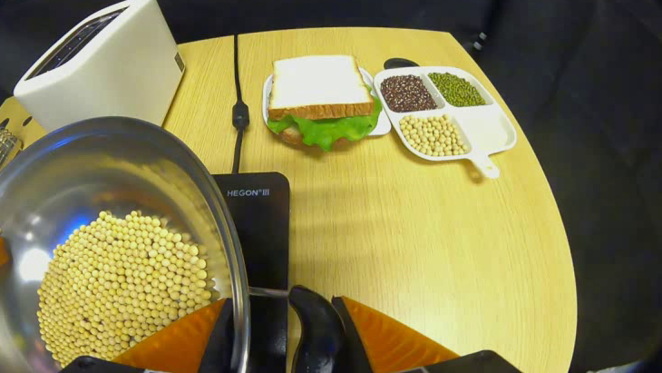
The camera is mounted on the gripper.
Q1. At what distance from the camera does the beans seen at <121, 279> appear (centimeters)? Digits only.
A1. 17

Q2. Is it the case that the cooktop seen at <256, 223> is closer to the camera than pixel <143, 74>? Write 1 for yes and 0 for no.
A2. 1

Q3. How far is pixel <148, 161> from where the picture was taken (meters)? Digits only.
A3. 0.18

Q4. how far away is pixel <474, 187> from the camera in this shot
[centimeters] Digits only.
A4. 28

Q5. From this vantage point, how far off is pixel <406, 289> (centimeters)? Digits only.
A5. 22

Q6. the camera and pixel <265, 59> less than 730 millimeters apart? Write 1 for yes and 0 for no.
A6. 1

